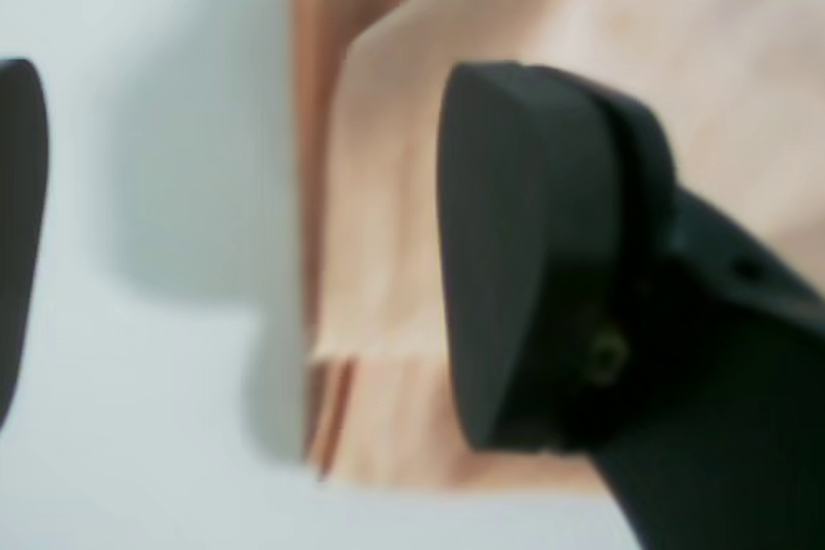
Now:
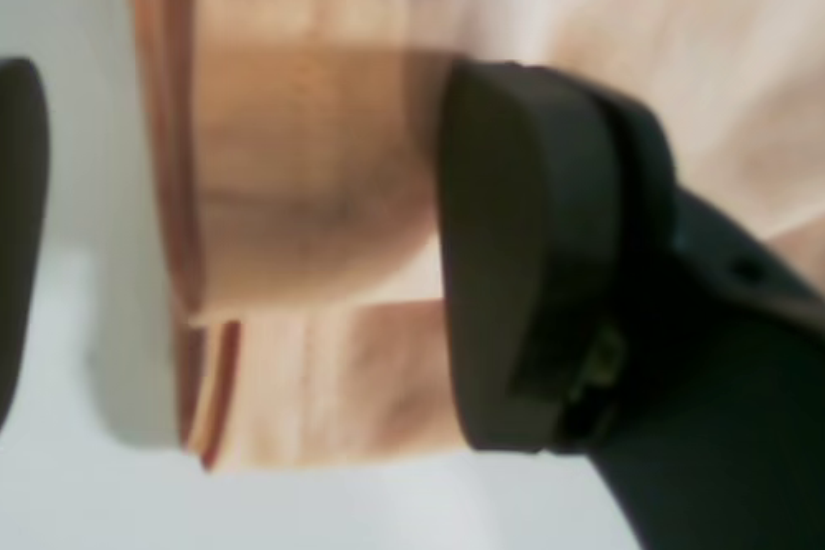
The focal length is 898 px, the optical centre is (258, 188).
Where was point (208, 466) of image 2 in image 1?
[321, 486]
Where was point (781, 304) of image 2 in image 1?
on the gripper
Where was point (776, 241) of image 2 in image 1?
hidden
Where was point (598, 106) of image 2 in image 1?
on the gripper
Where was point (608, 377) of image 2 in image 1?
on the gripper
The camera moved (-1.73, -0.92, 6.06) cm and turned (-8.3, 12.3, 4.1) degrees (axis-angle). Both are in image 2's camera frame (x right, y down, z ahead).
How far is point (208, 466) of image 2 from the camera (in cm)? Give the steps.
Same point in image 1: (321, 486)
Lens distortion: small
With the camera's turn undone = (321, 486) rotated by (8.3, -12.3, -4.1) degrees = (144, 350)
Shift in y = 350 - 466 = -116 px
Pixels from centre = 350 - 188 = 162 px
Depth = (focal length · move down - pixels from centre · move ahead) / shift = (898 · (-0.92) - 162 · 6.06) / (-116) = (-826.16 - 981.72) / (-116) = -1807.88 / (-116) = 15.6 cm
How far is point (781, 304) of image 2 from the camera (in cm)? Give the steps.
Same point in image 1: it moves with the camera, so can't triangulate
Depth by eye ≈ 7.1 cm
